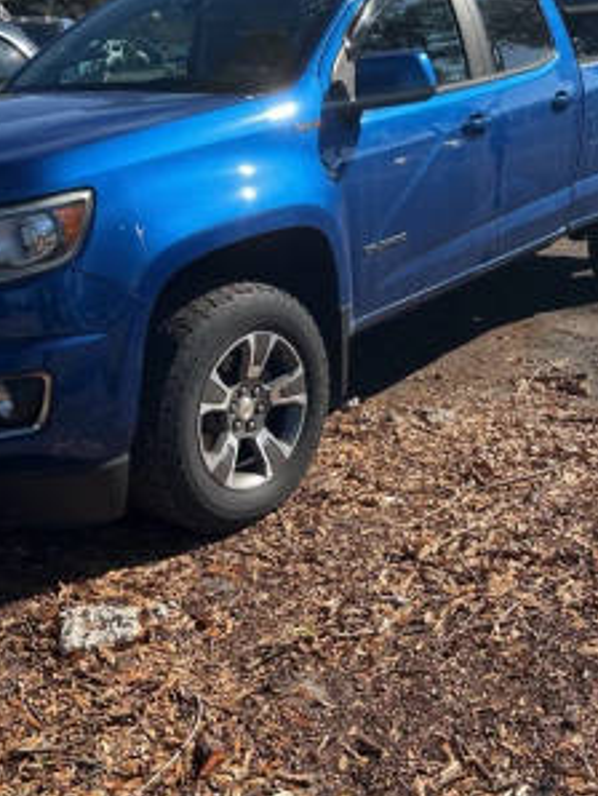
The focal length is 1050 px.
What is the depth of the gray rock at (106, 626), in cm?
293.3
